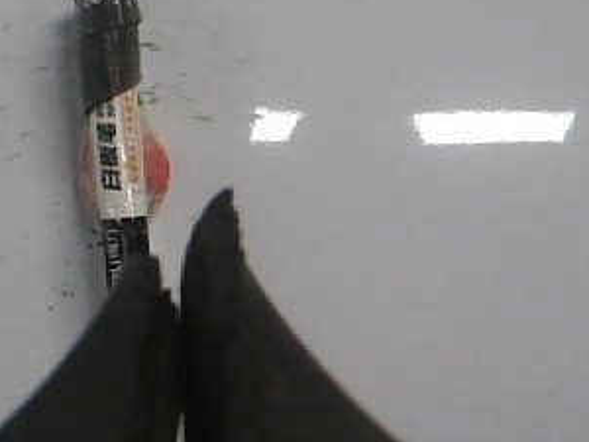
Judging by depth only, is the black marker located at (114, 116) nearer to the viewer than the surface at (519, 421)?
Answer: Yes
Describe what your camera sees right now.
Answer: A whiteboard marker with a black and white body lies on a glossy, pale surface, with a reddish round shape partly hidden behind it. My dark gripper fingers reach in from the bottom of the view. Bright light reflections show on the surface, and there are some dark specks near the marker.
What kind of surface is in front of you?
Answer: A shiny, pale grey or white surface.
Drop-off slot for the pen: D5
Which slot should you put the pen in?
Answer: Slot D5.
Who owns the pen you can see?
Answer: I can't tell from the photo.
